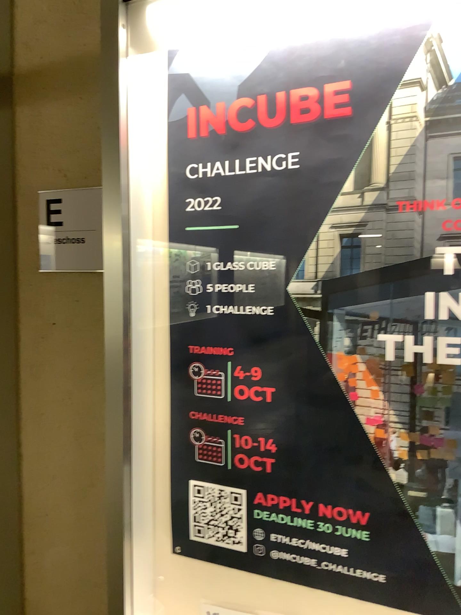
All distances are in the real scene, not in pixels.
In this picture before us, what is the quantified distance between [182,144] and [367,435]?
73 cm

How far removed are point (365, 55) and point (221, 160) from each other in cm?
35

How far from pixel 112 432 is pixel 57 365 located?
35cm

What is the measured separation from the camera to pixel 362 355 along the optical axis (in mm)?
1006

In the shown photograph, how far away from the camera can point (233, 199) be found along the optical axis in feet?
3.64

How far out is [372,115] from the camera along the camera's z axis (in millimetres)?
973

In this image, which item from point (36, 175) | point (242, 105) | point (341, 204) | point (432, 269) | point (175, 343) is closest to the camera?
point (432, 269)

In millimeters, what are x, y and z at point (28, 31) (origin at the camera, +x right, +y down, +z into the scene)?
(-532, -713, 1359)

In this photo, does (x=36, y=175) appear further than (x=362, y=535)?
Yes

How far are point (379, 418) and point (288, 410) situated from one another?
19 centimetres

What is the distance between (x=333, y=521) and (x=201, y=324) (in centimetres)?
49

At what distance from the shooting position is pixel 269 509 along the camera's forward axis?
111cm

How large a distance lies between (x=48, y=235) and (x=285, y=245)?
67 centimetres

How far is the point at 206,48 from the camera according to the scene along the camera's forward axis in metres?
1.07

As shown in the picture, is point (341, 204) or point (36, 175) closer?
point (341, 204)

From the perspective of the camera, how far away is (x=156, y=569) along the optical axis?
123 cm

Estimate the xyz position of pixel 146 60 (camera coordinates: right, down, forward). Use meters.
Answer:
(-0.19, -0.54, 1.15)

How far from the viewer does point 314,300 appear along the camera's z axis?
1.04 metres

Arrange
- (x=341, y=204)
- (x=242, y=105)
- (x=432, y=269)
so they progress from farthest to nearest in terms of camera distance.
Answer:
(x=242, y=105) > (x=341, y=204) > (x=432, y=269)

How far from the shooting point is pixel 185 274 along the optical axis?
1.16m

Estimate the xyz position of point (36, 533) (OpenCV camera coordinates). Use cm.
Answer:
(-54, 65, 143)

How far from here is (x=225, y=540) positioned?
45.0 inches

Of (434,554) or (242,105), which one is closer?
(434,554)
